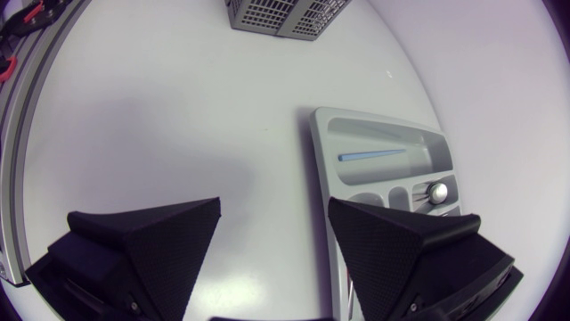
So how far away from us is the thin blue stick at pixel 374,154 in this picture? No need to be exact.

263 millimetres

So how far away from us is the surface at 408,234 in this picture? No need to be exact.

46 millimetres

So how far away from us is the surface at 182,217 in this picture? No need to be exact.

66 millimetres

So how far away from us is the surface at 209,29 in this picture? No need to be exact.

216 millimetres

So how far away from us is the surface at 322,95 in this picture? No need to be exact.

258 millimetres

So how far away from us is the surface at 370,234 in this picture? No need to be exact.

65 millimetres

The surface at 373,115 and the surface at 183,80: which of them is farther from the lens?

The surface at 373,115

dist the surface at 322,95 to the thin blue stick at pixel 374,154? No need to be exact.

110 millimetres

